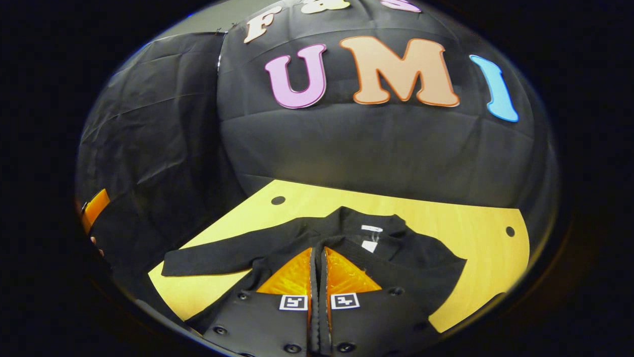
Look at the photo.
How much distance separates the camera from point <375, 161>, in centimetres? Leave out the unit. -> 57.2
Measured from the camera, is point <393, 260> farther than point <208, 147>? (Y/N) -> N
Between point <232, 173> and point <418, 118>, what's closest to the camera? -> point <418, 118>
